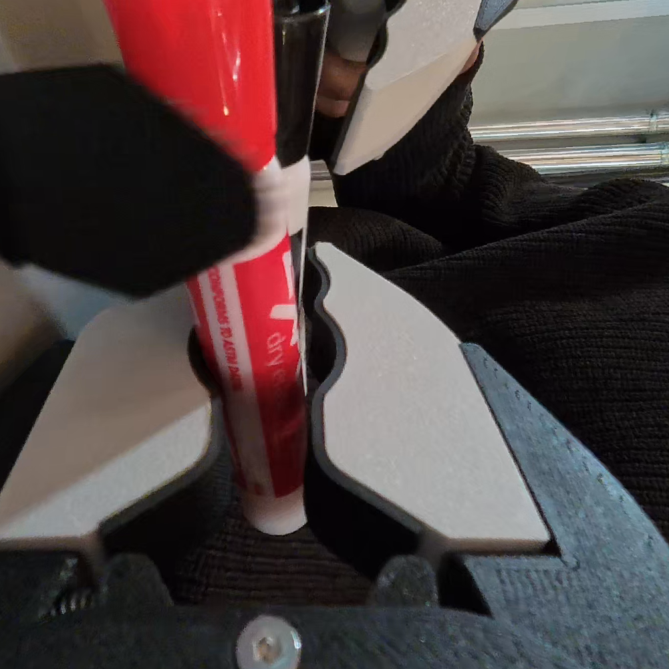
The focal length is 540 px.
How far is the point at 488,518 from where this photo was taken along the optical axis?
71 millimetres

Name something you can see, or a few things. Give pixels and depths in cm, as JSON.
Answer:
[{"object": "wide black fabric strap", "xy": [93, 177], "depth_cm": 6.2}, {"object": "red-capped white dry-erase marker", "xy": [213, 52], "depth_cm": 5.2}]

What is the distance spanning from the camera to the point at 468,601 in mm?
65

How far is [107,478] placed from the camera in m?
0.070

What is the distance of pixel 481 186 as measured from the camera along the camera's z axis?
0.456 meters

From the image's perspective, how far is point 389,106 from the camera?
140mm

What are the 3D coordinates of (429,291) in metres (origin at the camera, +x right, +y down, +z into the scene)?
(0.054, -0.029, 0.334)

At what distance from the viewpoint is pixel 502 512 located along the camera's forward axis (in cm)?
7.2

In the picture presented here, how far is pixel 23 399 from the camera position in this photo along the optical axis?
0.078 metres

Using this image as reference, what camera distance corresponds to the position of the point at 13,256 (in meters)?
0.068
